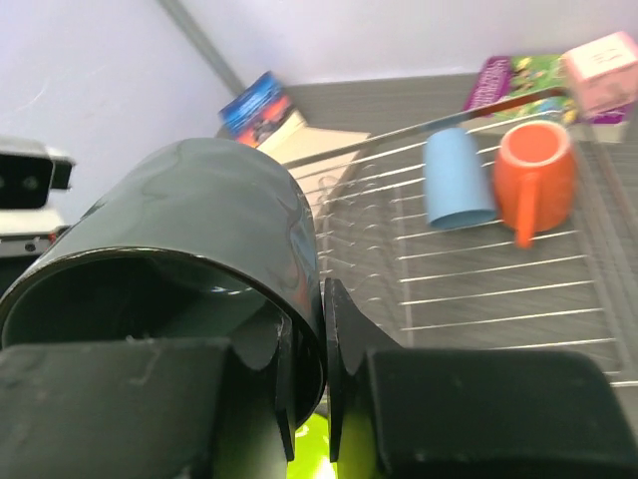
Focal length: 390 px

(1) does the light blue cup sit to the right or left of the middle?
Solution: right
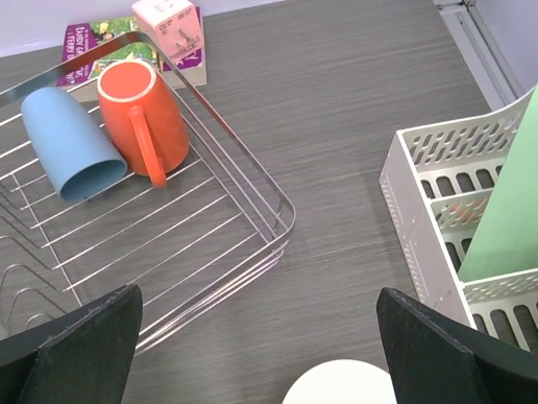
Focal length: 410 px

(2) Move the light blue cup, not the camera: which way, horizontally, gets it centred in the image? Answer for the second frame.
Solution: right
